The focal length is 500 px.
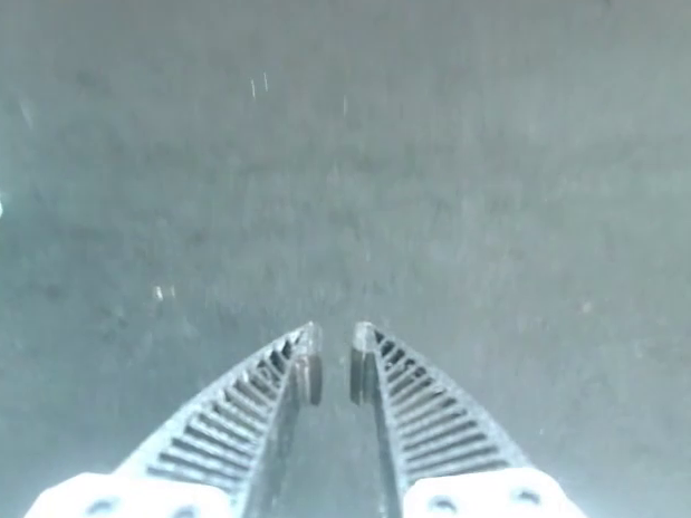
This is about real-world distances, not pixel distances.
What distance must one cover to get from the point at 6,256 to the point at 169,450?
151 millimetres

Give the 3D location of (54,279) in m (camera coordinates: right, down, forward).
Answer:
(-0.110, 0.008, 0.194)

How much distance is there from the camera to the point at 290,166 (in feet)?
0.70

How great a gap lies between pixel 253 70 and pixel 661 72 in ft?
0.64

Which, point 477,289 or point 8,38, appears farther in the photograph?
point 8,38

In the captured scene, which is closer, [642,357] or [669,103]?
[642,357]

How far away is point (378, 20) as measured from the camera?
9.75 inches

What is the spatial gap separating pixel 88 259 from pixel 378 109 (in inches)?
5.32

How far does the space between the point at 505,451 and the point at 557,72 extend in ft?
0.68

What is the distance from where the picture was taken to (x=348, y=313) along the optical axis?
19.1cm

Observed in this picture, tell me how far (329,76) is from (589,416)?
0.18 m

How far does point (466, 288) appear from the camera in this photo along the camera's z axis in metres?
0.20

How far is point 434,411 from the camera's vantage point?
0.10 m

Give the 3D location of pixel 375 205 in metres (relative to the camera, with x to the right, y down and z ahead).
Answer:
(0.012, -0.022, 0.207)

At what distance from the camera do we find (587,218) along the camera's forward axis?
206mm

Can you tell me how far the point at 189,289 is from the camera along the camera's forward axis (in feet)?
0.64

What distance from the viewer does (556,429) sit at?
17.7 centimetres

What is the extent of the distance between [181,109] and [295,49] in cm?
6.0

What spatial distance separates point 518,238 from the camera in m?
0.20

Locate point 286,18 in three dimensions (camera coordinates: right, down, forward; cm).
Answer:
(-2.9, -11.7, 24.6)
